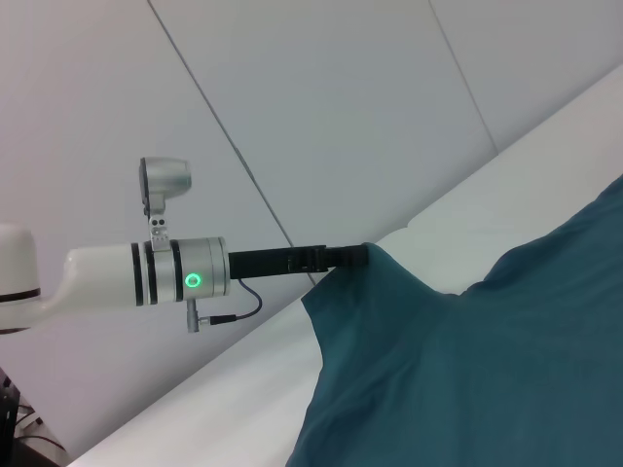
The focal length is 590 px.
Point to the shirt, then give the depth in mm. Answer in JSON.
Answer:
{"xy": [467, 370], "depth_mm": 472}

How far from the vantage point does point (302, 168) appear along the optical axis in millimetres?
904

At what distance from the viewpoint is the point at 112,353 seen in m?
0.82

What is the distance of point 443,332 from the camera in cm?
53.9

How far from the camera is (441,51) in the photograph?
37.90 inches

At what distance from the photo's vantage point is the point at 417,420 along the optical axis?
456mm

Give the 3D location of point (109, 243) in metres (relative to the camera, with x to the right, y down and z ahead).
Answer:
(-0.282, 0.009, 0.809)

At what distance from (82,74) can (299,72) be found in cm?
30.2

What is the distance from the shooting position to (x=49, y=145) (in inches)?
30.47

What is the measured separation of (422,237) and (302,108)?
26.9 centimetres

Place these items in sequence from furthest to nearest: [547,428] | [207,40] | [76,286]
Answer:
[207,40] → [76,286] → [547,428]

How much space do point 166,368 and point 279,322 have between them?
176mm

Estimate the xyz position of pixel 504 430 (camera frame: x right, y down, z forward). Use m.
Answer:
(0.125, 0.129, 0.396)

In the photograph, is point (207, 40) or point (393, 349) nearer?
point (393, 349)

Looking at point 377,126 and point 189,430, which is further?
point 377,126

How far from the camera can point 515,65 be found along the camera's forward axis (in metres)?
1.01

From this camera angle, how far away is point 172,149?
2.724ft

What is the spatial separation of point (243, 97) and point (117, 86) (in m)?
0.17
